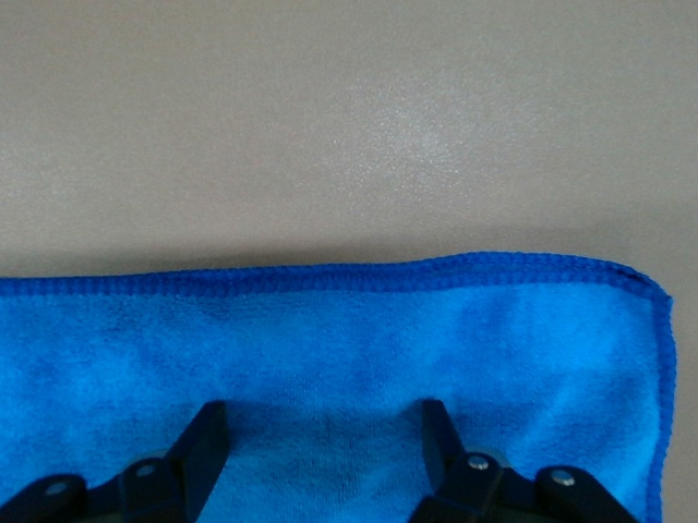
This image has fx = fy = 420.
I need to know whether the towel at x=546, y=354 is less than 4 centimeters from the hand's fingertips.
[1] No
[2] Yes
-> [1] No
